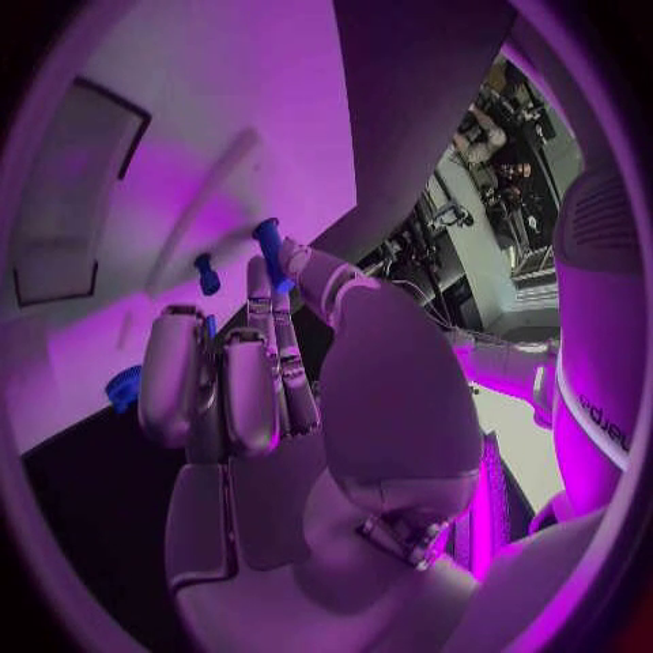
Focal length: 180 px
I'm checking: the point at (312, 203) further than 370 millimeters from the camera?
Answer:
no
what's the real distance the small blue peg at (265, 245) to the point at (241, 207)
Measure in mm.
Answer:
27 millimeters
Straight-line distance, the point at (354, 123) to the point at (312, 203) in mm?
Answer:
69 millimeters
